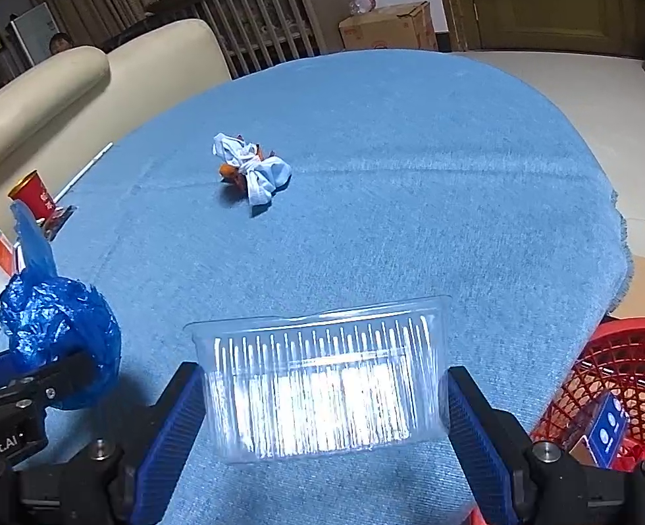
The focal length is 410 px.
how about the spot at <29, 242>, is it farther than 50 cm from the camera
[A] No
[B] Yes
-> [A] No
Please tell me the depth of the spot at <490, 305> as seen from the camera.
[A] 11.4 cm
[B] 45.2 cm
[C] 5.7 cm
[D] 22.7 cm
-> [D] 22.7 cm
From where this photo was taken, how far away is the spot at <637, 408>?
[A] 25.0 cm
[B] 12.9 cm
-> [A] 25.0 cm
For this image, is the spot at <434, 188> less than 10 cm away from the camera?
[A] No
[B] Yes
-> [A] No
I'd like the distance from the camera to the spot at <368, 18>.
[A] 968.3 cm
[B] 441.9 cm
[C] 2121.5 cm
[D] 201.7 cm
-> [D] 201.7 cm
